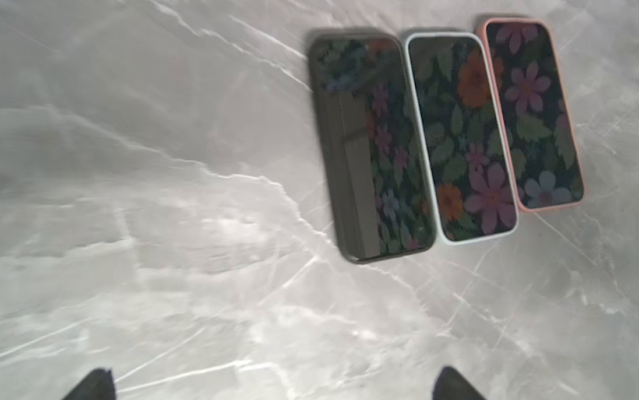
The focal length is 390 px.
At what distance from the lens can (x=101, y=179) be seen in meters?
0.214

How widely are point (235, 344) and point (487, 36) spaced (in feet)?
0.974

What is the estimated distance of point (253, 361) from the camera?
240 millimetres

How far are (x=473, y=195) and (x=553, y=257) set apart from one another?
0.096 metres

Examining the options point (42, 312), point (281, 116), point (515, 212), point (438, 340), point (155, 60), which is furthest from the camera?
point (515, 212)

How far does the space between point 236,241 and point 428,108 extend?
169mm

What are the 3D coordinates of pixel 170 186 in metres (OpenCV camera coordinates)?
(-0.092, -0.008, 0.229)

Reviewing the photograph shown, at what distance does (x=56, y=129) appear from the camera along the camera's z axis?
20.7 centimetres

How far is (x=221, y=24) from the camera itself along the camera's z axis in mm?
251

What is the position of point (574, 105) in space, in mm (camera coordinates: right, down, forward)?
(227, -82, 373)

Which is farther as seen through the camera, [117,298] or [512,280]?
[512,280]

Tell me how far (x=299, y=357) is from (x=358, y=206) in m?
0.098

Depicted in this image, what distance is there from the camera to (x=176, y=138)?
9.16 inches

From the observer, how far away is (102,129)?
21.7cm

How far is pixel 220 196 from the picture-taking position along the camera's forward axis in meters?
0.241

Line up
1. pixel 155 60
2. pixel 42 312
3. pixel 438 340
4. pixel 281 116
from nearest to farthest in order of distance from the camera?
pixel 42 312, pixel 155 60, pixel 281 116, pixel 438 340

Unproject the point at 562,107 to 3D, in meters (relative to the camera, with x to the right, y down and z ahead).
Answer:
(0.205, -0.075, 0.352)

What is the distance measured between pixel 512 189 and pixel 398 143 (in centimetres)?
10.4

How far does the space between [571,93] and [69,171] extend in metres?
0.412

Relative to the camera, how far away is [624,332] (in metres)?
0.362

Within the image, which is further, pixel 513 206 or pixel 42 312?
pixel 513 206

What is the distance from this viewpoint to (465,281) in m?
0.307

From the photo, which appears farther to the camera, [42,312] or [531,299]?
[531,299]
